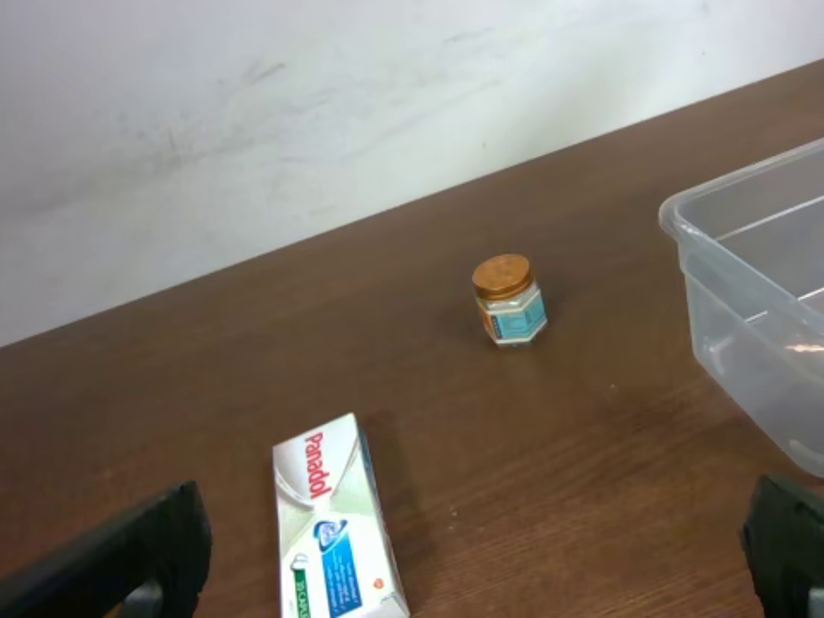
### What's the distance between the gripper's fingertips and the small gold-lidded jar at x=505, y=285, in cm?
27.0 cm

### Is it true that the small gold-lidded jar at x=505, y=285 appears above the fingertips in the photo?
yes

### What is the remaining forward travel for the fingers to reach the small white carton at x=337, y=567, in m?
0.101 m

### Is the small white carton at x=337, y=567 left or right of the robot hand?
left

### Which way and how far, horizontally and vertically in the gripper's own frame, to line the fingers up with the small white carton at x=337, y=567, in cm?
6.4 cm left, then 14.1 cm down

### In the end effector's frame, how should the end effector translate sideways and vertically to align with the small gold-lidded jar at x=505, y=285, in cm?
1.5 cm right, then 7.2 cm down

